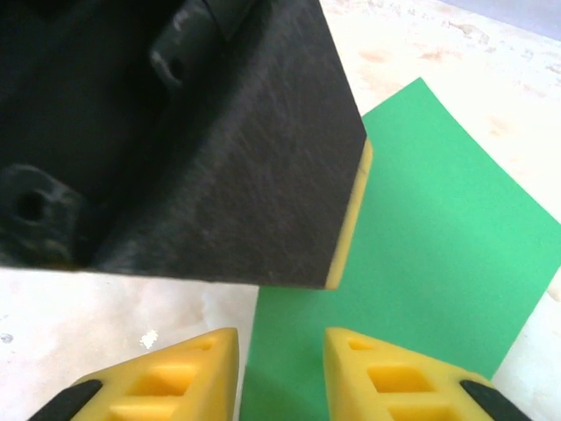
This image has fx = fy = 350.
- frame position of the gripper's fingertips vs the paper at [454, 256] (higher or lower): Lower.
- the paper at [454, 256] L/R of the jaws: Right.
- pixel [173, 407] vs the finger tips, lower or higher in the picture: Lower.
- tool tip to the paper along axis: 6.2 cm.
